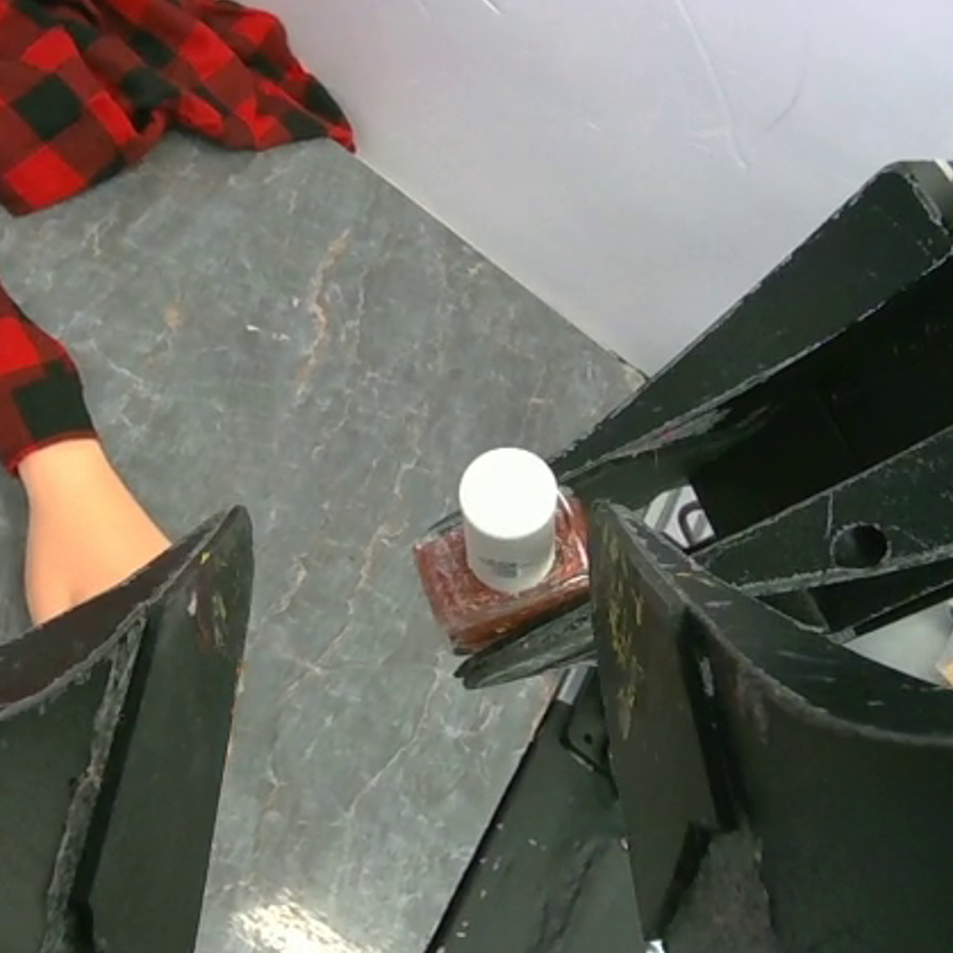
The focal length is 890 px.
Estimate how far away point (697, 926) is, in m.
0.087
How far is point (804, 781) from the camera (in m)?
0.061
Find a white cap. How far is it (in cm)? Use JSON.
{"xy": [506, 487], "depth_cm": 14.1}
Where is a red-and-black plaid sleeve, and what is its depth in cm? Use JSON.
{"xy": [62, 48], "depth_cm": 63.7}
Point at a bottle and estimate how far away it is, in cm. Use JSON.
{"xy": [506, 562], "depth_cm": 15.1}
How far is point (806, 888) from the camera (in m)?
0.065
